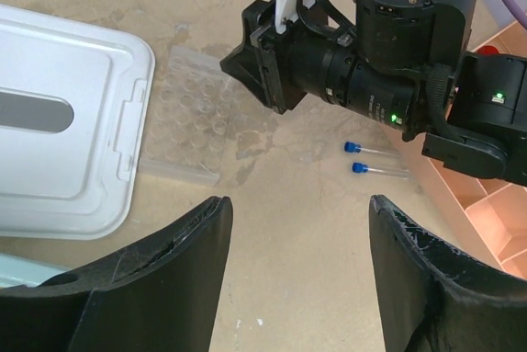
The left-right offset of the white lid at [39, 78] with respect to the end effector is 10.1 in to the left.
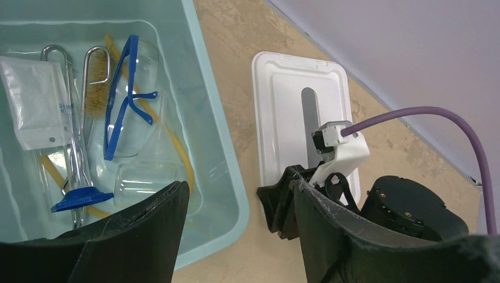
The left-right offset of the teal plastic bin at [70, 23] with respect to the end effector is 8.0 in to the left.
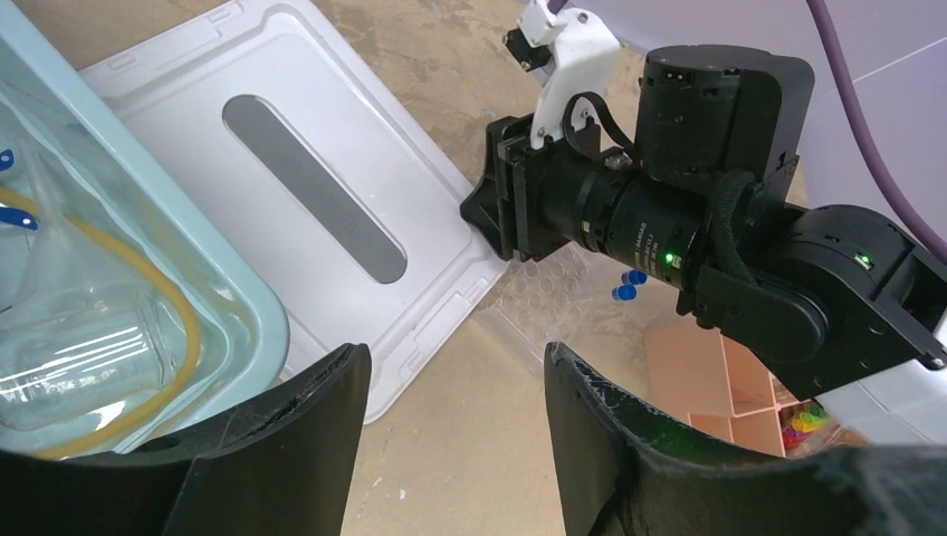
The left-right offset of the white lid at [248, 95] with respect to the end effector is 6.2 in to the left.
